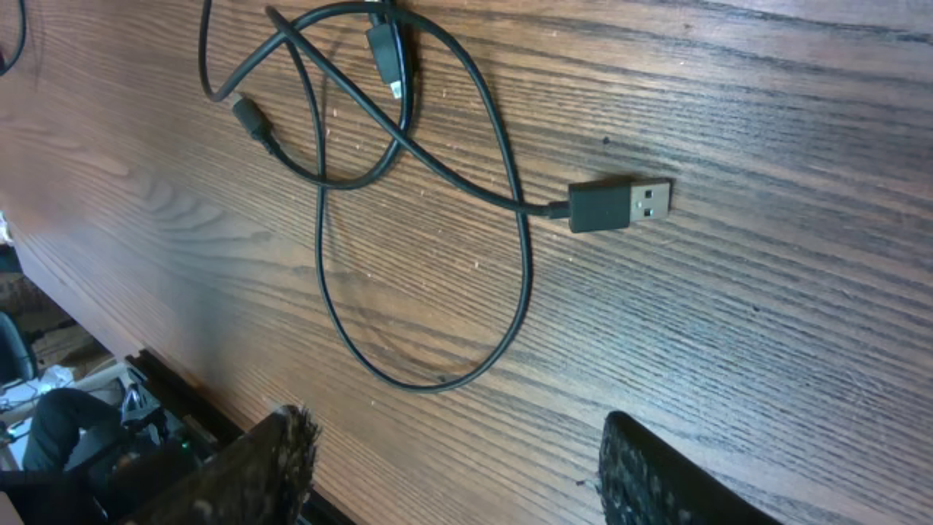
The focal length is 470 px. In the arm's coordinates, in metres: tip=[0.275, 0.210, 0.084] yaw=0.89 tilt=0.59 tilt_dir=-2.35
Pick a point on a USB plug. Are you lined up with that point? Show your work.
USB plug: at (620, 204)
Going straight down, the gripper lands at: (610, 278)
Error right in the picture ≈ 0.003 m
Error up in the picture ≈ 0.030 m
Picture right, in the arm's axes = (cos(yaw), sin(yaw)) = (cos(0.89), sin(0.89)) = (0.629, 0.777)
Picture up, in the arm's axes = (-sin(yaw), cos(yaw)) = (-0.777, 0.629)
Move = error right × picture right + error up × picture up = 0.003 × (0.629, 0.777) + 0.030 × (-0.777, 0.629) = (-0.021, 0.021) m
Target = tip + move = (0.275, 0.210) + (-0.021, 0.021) = (0.254, 0.231) m
Distance to move = √((-0.021)² + 0.021²) = 0.030 m
Lined up (within 0.02 m)? 0.030 ≥ 0.02, so no
